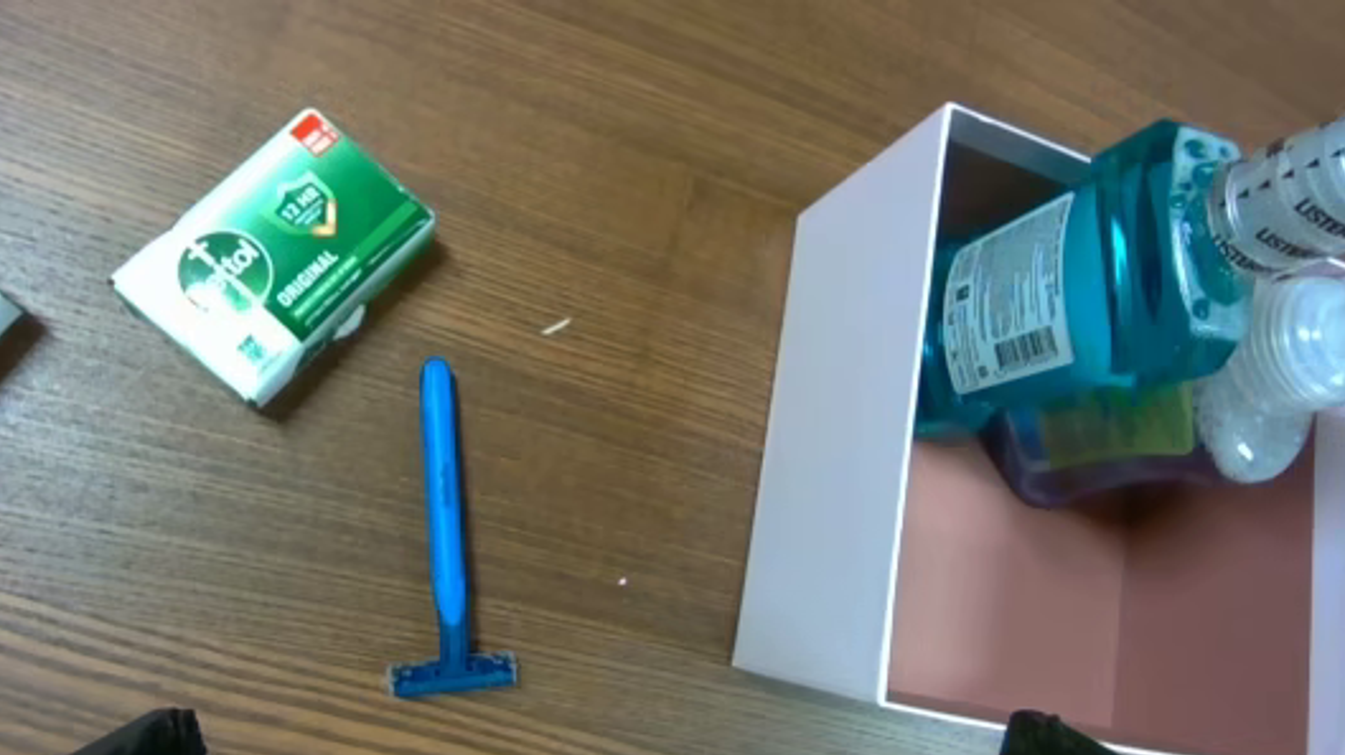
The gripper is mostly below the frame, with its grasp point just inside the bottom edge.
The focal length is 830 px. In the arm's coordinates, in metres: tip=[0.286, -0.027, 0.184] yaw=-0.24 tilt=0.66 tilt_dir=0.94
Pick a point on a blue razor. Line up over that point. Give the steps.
Blue razor: pixel (464, 672)
Where the gripper would land: (437, 639)
Gap right in the picture ≈ 0.010 m
Gap up in the picture ≈ -0.011 m
Picture right, in the arm's axes = (cos(yaw), sin(yaw)) = (cos(-0.24), sin(-0.24)) = (0.971, -0.238)
Picture up, in the arm's axes = (-sin(yaw), cos(yaw)) = (0.238, 0.971)
Move = gap right × picture right + gap up × picture up = 0.010 × (0.971, -0.238) + (-0.011) × (0.238, 0.971) = (0.007, -0.013) m
Target = tip + move = (0.286, -0.027) + (0.007, -0.013) = (0.293, -0.040) m
Distance to move = √(0.007² + (-0.013)²) = 0.015 m
Lined up already (within 0.02 m)? 0.015 < 0.02, so yes
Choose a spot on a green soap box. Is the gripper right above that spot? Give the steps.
Green soap box: pixel (255, 280)
Where the gripper would land: (437, 639)
Gap right in the picture ≈ -0.062 m
Gap up in the picture ≈ 0.110 m
Picture right, in the arm's axes = (cos(yaw), sin(yaw)) = (cos(-0.24), sin(-0.24)) = (0.971, -0.238)
Picture up, in the arm's axes = (-sin(yaw), cos(yaw)) = (0.238, 0.971)
Move = gap right × picture right + gap up × picture up = -0.062 × (0.971, -0.238) + 0.110 × (0.238, 0.971) = (-0.034, 0.122) m
Target = tip + move = (0.286, -0.027) + (-0.034, 0.122) = (0.252, 0.095) m
Distance to move = √((-0.034)² + 0.122²) = 0.127 m
Lined up (within 0.02 m)? 0.127 ≥ 0.02, so no
